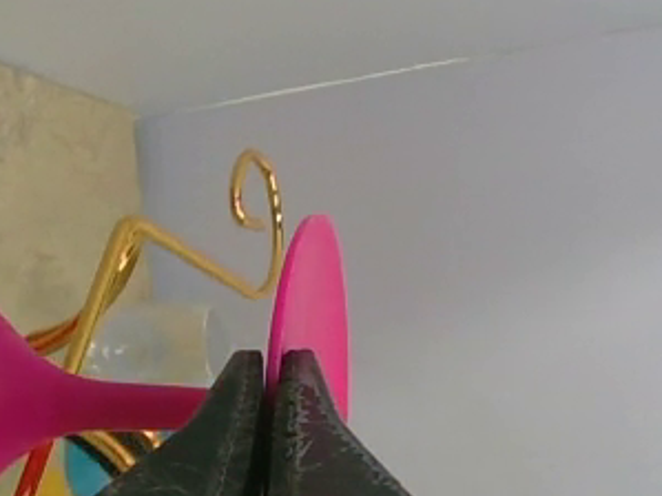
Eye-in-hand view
Question: please estimate depth for the spot at pixel [632, 335]
Answer: 86.6 cm

Question: Give me the range from the camera to the spot at pixel [36, 375].
Answer: 16.9 cm

Question: Along the viewing direction, how far away is the spot at pixel [652, 18]?
Answer: 84.7 cm

